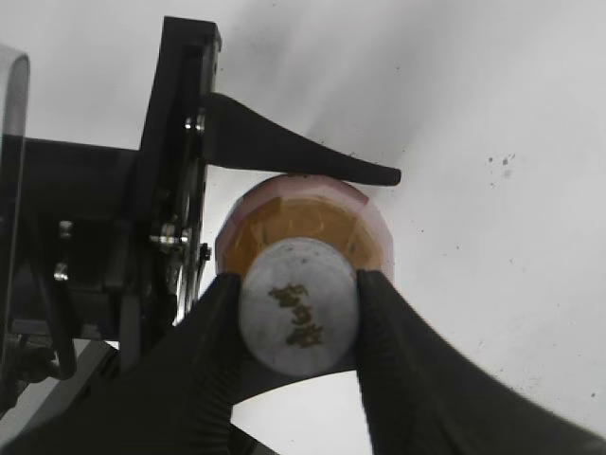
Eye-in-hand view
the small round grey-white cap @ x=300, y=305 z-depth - 105 mm
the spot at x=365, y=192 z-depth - 314 mm
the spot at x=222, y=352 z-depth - 91 mm
